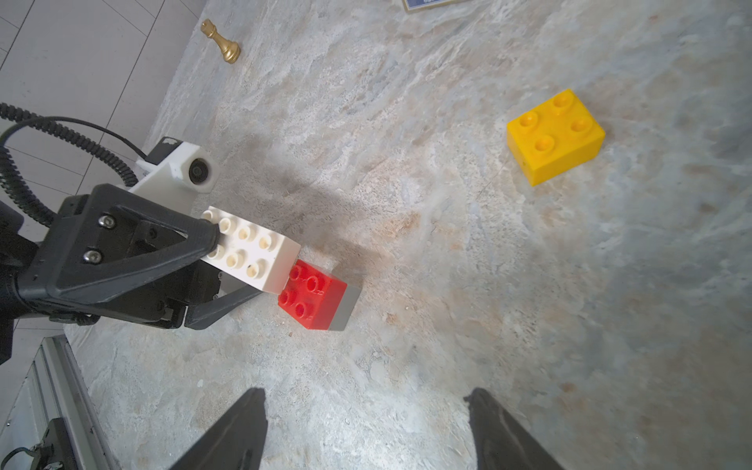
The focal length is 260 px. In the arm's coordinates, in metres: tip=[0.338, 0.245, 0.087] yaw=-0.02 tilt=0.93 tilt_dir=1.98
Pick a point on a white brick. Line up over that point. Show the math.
White brick: pixel (252, 248)
Where the gripper would land: (426, 382)
Offset right in the image ≈ -0.077 m
Offset up in the image ≈ 0.068 m
Image right, in the arm's axes = (cos(yaw), sin(yaw)) = (cos(-0.02), sin(-0.02)) = (1.000, -0.020)
Image up, in the arm's axes = (-sin(yaw), cos(yaw)) = (0.020, 1.000)
Move = offset right · image right + offset up · image up = -0.077 · (1.000, -0.020) + 0.068 · (0.020, 1.000) = (-0.076, 0.070) m
Target = tip + move = (0.338, 0.245) + (-0.076, 0.070) = (0.262, 0.315) m
Length of the move = √((-0.076)² + 0.070²) = 0.103 m
Lined up to begin with (within 0.02 m)? 0.103 ≥ 0.02, so no
